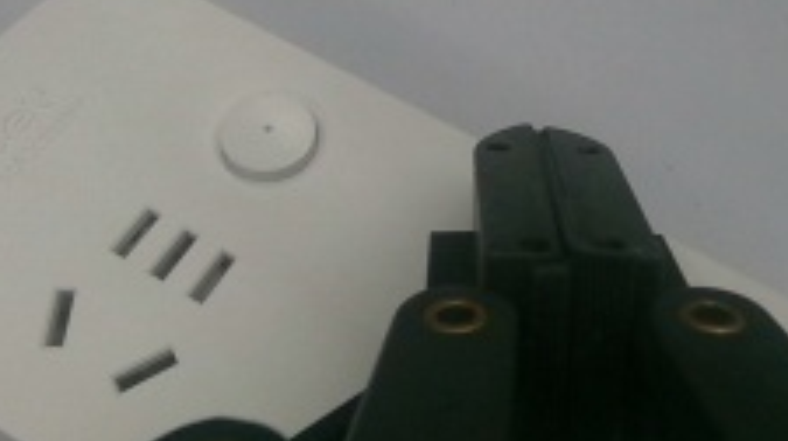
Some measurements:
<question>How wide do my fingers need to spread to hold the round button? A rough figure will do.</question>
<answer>About 14 millimeters across.</answer>
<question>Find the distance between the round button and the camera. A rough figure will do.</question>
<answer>Its depth is about 113 millimeters.</answer>
